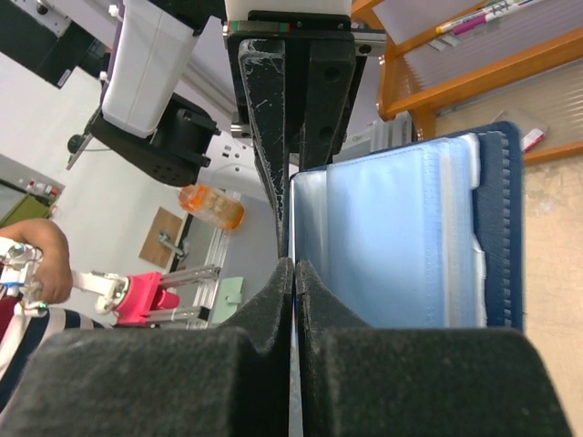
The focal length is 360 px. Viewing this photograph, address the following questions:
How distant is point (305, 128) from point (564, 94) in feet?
1.69

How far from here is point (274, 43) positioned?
6.38 inches

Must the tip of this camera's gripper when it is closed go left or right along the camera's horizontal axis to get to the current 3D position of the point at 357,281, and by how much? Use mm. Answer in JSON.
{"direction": "right", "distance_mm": 25}

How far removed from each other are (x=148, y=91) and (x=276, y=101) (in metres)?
0.21

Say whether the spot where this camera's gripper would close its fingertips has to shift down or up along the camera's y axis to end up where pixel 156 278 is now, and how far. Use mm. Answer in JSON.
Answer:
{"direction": "down", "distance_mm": 144}

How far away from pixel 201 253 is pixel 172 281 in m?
1.71

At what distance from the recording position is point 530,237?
18.05 inches

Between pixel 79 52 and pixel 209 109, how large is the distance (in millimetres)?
573

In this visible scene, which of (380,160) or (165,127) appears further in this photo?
(165,127)

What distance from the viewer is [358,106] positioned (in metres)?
0.72

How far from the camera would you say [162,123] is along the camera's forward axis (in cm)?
42.3

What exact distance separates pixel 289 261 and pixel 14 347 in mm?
994

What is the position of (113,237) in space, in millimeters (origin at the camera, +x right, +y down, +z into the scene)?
(-1315, 99, 2539)

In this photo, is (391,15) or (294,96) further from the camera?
(391,15)

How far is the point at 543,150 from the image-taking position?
0.47m

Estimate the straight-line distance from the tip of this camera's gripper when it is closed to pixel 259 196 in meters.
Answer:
0.35

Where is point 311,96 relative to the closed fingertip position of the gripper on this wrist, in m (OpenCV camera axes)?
(0.008, -0.078, 0.025)

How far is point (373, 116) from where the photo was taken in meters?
0.75

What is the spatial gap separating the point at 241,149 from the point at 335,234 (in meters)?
0.33

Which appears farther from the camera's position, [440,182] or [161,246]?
[161,246]

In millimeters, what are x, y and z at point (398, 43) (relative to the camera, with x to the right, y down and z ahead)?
(161, -287, 566)

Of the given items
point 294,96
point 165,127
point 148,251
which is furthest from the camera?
point 148,251

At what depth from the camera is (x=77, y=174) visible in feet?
8.02

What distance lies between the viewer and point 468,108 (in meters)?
0.61

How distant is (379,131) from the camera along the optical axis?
2.433 ft

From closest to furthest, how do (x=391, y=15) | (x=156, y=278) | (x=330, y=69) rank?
1. (x=330, y=69)
2. (x=391, y=15)
3. (x=156, y=278)

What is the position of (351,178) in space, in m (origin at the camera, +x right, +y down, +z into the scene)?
(0.022, -0.018, 0.145)
